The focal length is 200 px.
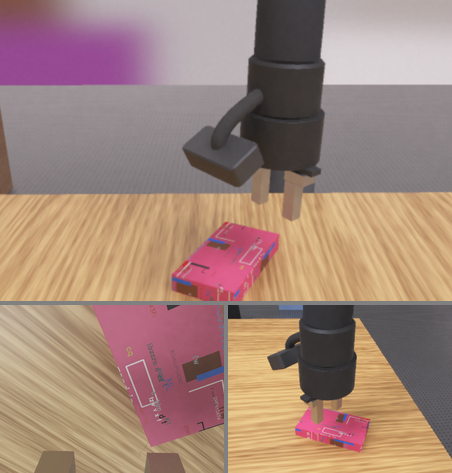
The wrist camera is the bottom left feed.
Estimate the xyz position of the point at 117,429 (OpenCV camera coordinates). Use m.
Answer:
(0.005, 0.038, 0.187)

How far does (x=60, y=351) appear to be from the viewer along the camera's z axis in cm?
15.3

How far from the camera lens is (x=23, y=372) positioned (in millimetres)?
159

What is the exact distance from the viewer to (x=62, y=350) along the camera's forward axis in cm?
15.3

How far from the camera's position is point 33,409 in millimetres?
174

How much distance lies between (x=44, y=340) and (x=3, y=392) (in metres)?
0.058

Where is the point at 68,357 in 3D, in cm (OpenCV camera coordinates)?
(-3.3, -2.4, 15.5)

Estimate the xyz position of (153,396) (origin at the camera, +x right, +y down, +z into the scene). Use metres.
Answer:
(0.031, 0.005, 0.148)

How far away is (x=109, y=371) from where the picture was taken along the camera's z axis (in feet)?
0.529

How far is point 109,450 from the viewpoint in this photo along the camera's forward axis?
19.8 centimetres

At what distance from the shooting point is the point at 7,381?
16.2 centimetres

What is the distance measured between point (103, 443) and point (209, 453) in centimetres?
10.9

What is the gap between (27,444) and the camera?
19.1cm

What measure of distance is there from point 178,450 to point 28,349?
16.5 cm

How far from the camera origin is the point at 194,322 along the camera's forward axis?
127mm
